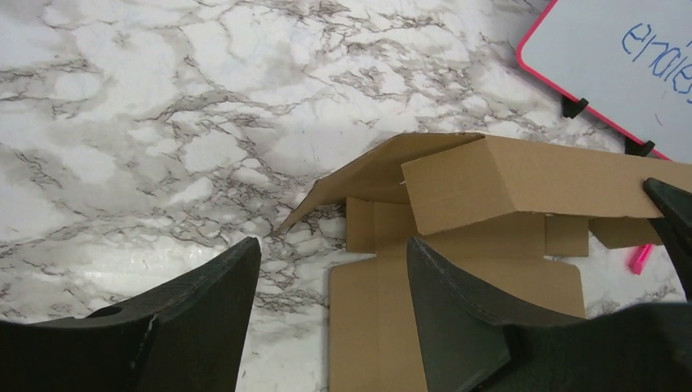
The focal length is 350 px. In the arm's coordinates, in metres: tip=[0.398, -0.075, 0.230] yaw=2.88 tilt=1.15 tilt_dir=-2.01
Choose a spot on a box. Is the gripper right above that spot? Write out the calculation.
Box: at (503, 199)
Going straight down, the gripper lands at: (259, 268)
Gap right in the picture ~ 0.111 m
Gap up in the picture ~ 0.032 m
Picture right, in the arm's axes = (cos(yaw), sin(yaw)) = (cos(2.88), sin(2.88)) = (-0.966, 0.259)
Picture up, in the arm's axes = (-sin(yaw), cos(yaw)) = (-0.259, -0.966)
Move = gap right * picture right + gap up * picture up = 0.111 * (-0.966, 0.259) + 0.032 * (-0.259, -0.966) = (-0.116, -0.002) m
New position = tip + move = (0.398, -0.075) + (-0.116, -0.002) = (0.282, -0.077) m
Distance to move = sqrt((-0.116)**2 + (-0.002)**2) = 0.116 m
Lined up (within 0.02 m)? 0.116 >= 0.02, so no
